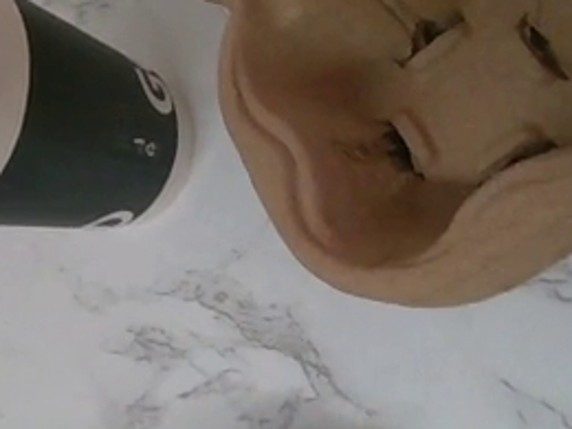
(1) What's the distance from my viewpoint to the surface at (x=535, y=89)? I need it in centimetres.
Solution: I'd say 23.9 cm.
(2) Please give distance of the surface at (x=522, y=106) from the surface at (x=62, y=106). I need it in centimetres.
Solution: I get 12.7 cm.
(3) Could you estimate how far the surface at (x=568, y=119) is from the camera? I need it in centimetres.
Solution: It's 23.3 cm away.
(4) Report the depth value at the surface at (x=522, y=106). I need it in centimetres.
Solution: It's 24.0 cm away.
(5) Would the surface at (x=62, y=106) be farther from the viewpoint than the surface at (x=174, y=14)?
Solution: no
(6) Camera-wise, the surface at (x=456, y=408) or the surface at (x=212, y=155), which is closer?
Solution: The closer one is the surface at (x=456, y=408).
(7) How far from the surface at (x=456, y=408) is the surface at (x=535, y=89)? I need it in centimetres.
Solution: ~9.5 cm
